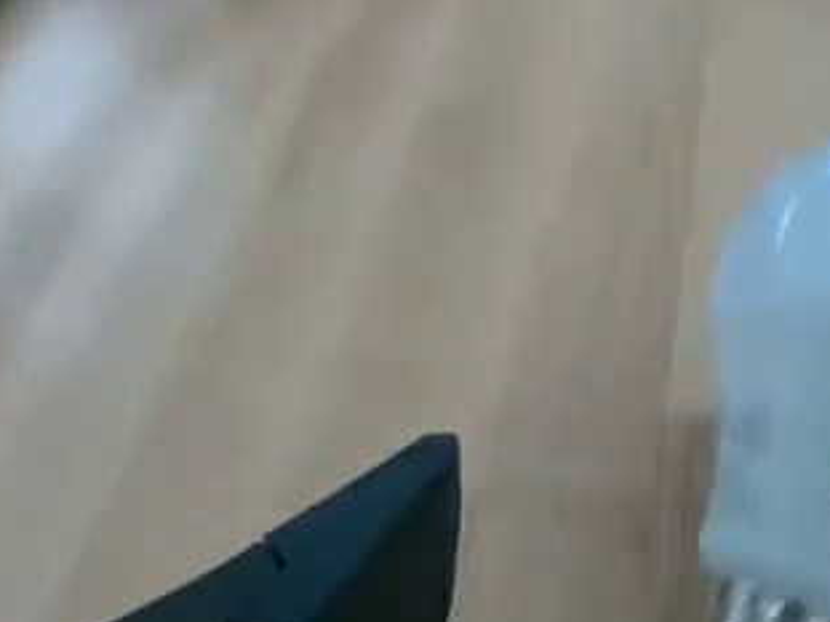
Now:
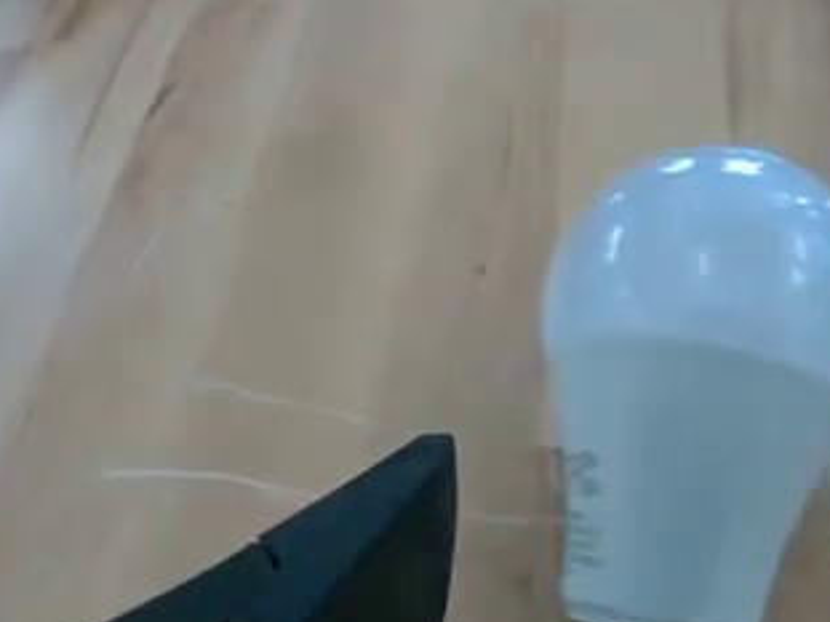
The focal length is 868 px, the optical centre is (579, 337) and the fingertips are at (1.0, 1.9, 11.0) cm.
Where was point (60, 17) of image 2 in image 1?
[234, 3]
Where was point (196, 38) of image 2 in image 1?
[358, 27]
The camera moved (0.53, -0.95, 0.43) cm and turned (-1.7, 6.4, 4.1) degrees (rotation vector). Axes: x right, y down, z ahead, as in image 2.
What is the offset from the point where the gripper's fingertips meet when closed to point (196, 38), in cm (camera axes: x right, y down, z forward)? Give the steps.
Same point in image 1: (358, 27)
Lens distortion: small
Corrected for the turn = (358, 27) rotated by (1.7, -6.4, -4.1) degrees = (224, 6)
Shift in y = 6 - 38 = -32 px
Pixels from centre = 6 - 337 = -331 px
Depth = (focal length * move down - pixels from centre * move ahead) / shift = (868 * (-0.95) - (-331) * 0.43) / (-32) = (-824.6 - (-142.33)) / (-32) = -682.27 / (-32) = 21.3 cm
Right of the camera = (x - centre x) * depth / focal length = (196 - 579) * 21.3 / 868 = -9.4 cm
Down from the camera = (y - centre y) * depth / focal length = (38 - 337) * 21.3 / 868 = -7.3 cm
From the fingertips = (right, down, depth) - fingertips = (-9.4, -7.3, 21.3) - (1.0, 1.9, 11.0) = (-10.4, -9.2, 10.3) cm
If I closed now, would that point be between the fingertips? no
